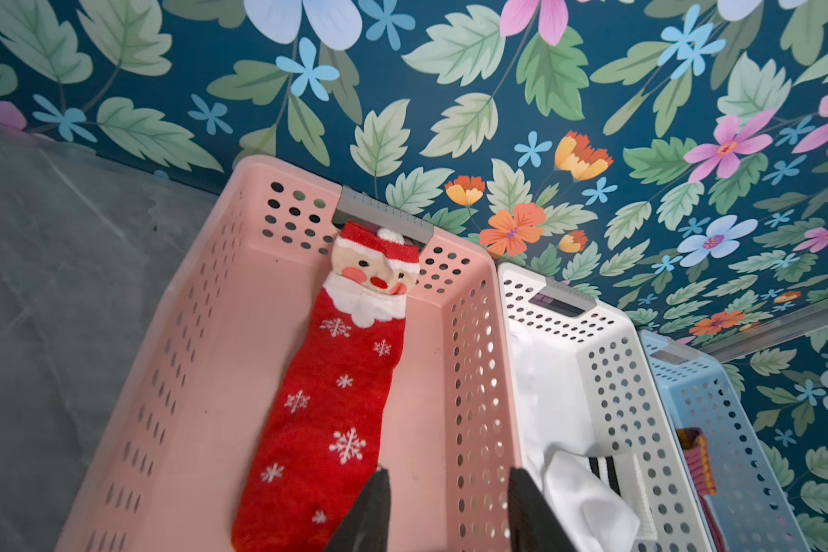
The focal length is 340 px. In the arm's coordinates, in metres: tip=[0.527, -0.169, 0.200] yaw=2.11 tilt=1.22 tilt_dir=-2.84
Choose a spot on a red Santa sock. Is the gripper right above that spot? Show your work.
Red Santa sock: at (316, 457)
Going straight down, the gripper lands at: (310, 537)
Offset right in the picture ≈ -0.008 m
Offset up in the picture ≈ 0.041 m
Picture right, in the arm's axes = (cos(yaw), sin(yaw)) = (cos(2.11), sin(2.11)) = (-0.513, 0.858)
Picture up, in the arm's axes = (-sin(yaw), cos(yaw)) = (-0.858, -0.513)
Move = offset right × picture right + offset up × picture up = -0.008 × (-0.513, 0.858) + 0.041 × (-0.858, -0.513) = (-0.031, -0.028) m
Target = tip + move = (0.527, -0.169) + (-0.031, -0.028) = (0.496, -0.197) m
Distance to move = √((-0.031)² + (-0.028)²) = 0.042 m
Lined up (within 0.02 m)? 0.042 ≥ 0.02, so no
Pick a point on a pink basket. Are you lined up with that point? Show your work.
Pink basket: at (146, 536)
Going straight down, the gripper lands at: (310, 537)
Offset right in the picture ≈ -0.082 m
Offset up in the picture ≈ -0.002 m
Picture right, in the arm's axes = (cos(yaw), sin(yaw)) = (cos(2.11), sin(2.11)) = (-0.513, 0.858)
Picture up, in the arm's axes = (-sin(yaw), cos(yaw)) = (-0.858, -0.513)
Move = offset right × picture right + offset up × picture up = -0.082 × (-0.513, 0.858) + (-0.002) × (-0.858, -0.513) = (0.044, -0.069) m
Target = tip + move = (0.527, -0.169) + (0.044, -0.069) = (0.571, -0.238) m
Distance to move = √(0.044² + (-0.069)²) = 0.082 m
Lined up (within 0.02 m)? 0.082 ≥ 0.02, so no
